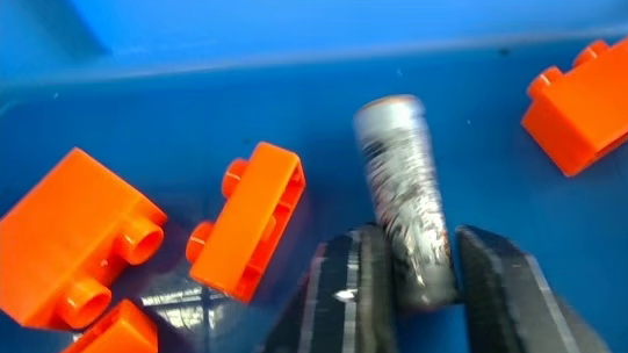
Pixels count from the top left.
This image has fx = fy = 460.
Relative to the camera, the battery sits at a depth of 93 millimetres.
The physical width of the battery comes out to 14 millimetres.
